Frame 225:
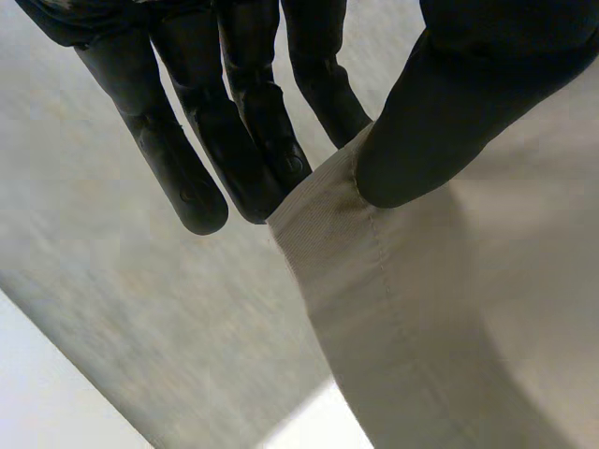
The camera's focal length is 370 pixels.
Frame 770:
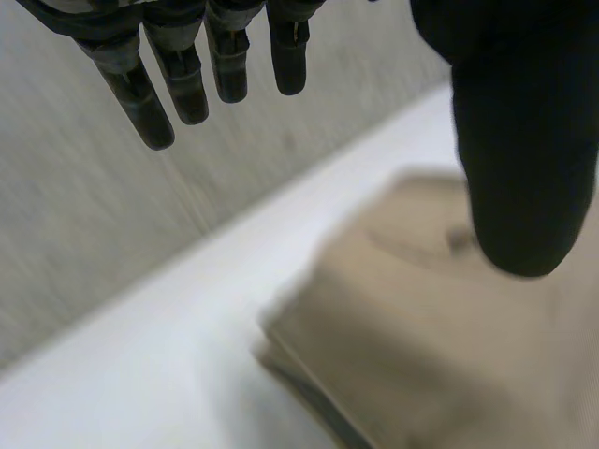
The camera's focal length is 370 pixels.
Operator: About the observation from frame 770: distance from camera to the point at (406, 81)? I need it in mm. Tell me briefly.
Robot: Around 805 millimetres.
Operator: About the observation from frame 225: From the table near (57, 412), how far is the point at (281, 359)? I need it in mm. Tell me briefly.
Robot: About 391 millimetres.
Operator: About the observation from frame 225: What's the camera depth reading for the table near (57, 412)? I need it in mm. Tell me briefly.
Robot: 608 millimetres or so.
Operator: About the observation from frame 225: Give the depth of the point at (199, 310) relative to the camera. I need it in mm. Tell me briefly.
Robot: Approximately 703 millimetres.
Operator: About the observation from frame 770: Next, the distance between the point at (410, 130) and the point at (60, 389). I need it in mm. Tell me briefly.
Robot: About 688 millimetres, straight-line.
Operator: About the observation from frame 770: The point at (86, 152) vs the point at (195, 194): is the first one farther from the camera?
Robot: Nope
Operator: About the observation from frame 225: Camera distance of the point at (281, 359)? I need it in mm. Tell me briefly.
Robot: Maybe 735 millimetres.
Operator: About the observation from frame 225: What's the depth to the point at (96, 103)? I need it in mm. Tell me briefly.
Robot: It's 662 millimetres away.
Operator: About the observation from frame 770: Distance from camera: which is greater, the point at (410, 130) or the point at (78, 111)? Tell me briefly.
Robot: The point at (410, 130), by depth.
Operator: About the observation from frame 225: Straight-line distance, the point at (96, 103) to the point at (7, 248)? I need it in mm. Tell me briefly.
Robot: About 300 millimetres.
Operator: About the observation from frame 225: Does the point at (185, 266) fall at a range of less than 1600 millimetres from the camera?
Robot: Yep
